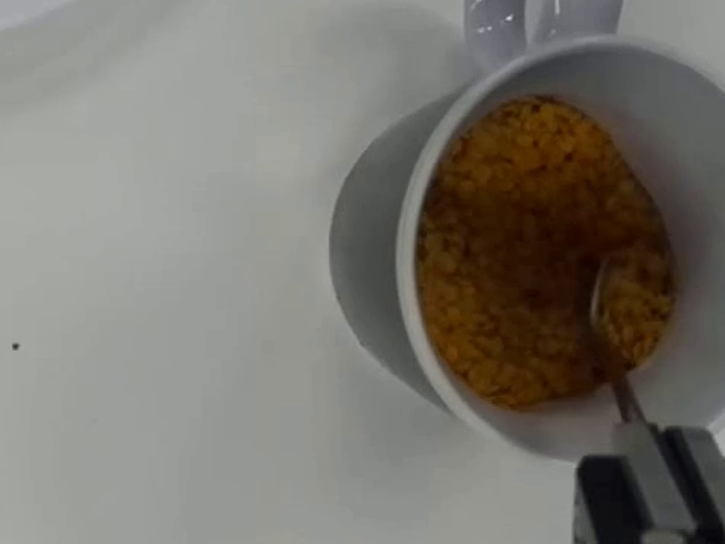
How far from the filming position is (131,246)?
0.945 feet

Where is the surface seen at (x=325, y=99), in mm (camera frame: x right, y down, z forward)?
(-9, -47, 296)

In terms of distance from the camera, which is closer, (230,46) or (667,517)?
(667,517)

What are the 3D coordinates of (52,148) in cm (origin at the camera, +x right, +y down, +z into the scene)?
(-7.9, -3.1, 28.4)

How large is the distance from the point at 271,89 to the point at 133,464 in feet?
0.359

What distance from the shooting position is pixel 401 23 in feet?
0.980

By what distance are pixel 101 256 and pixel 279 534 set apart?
0.300 ft

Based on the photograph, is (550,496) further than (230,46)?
Yes

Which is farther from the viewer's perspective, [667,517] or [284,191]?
[284,191]

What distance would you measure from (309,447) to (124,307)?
6.4cm

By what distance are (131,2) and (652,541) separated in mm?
218

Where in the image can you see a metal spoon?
[616, 378]

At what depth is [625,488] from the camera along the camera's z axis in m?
0.142

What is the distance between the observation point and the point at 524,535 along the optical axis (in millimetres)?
312

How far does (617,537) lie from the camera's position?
12.6 centimetres

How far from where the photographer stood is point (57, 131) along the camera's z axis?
28.4cm

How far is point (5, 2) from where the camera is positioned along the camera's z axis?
10.64 inches

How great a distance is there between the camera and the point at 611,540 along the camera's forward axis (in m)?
0.125
